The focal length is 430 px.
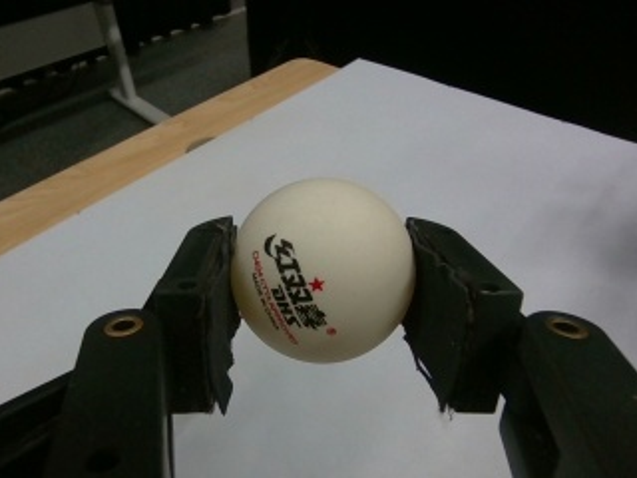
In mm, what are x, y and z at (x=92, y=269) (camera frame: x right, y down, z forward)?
(-161, 22, 294)

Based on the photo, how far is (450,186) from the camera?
381 mm

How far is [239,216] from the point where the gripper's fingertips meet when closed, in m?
0.239

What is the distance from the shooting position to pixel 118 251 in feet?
1.008

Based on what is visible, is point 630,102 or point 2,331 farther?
point 630,102

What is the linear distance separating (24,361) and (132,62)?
211.6cm

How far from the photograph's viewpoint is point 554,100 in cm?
78.5

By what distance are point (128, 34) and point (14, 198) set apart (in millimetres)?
1997

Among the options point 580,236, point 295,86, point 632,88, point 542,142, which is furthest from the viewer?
point 632,88

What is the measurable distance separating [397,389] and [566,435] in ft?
0.680

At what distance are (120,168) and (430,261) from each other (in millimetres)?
410

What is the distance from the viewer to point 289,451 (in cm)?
21.7

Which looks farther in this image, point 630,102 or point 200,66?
point 200,66

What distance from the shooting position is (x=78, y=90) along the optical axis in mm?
1790

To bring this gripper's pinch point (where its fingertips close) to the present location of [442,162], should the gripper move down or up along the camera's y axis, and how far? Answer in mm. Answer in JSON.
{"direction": "up", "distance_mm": 78}

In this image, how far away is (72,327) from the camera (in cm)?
25.9

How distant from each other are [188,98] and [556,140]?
5.329 ft

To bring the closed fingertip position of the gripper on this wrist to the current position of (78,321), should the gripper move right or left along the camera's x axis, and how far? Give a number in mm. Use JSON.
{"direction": "left", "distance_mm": 152}

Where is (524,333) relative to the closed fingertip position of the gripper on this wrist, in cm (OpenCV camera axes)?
(3.0, 0.5, -5.1)

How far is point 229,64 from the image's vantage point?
202.7 cm

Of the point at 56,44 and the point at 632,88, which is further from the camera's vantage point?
the point at 56,44

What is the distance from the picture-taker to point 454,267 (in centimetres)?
7.1

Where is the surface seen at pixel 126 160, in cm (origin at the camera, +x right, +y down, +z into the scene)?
(-19.6, -8.0, 42.5)

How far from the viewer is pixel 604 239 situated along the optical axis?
343 mm

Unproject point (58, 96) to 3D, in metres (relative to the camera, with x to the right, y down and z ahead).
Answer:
(-1.111, -0.610, 1.747)

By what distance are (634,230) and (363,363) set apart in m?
0.248

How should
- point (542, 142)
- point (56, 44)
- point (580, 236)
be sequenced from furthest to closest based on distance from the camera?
point (56, 44), point (542, 142), point (580, 236)
